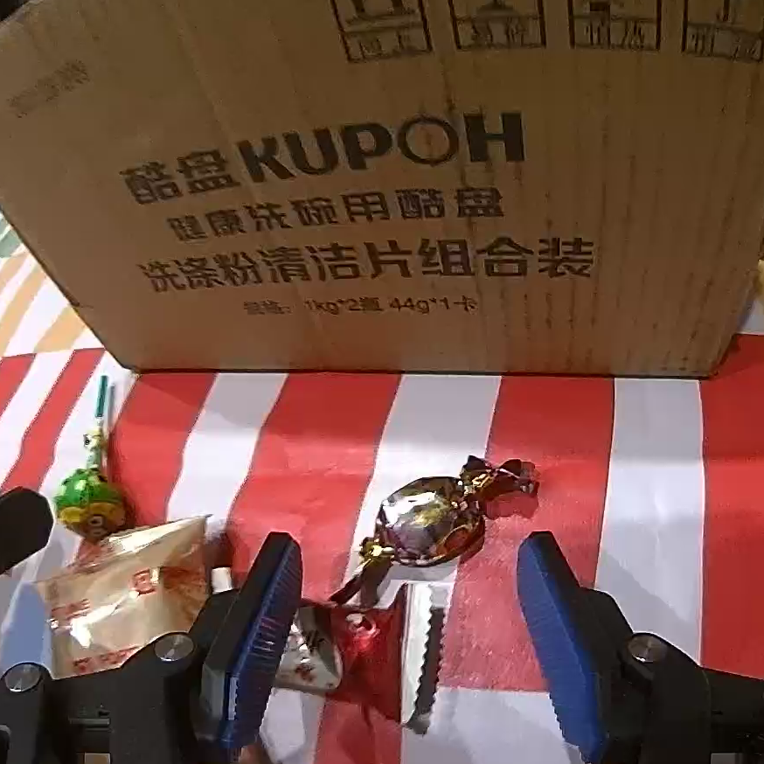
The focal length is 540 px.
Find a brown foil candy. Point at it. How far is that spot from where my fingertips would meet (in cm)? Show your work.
Where the fingertips would meet: pixel (413, 547), depth ≈ 12.9 cm
Brown foil candy: pixel (427, 521), depth ≈ 13.6 cm
Forward = object depth - fingertip depth = 13.6 - 12.9 = 0.7 cm
Right of the fingertips ≈ 0.4 cm
Down from the fingertips ≈ -0.5 cm
Distance = √(forward² + right² + down²) = √(0.7² + 0.4² + (-0.5)²) = 0.9 cm
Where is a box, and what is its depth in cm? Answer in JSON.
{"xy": [437, 102], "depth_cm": 9.7}
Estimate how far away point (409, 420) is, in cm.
17.3
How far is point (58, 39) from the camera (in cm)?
8.5
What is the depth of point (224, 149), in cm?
11.3
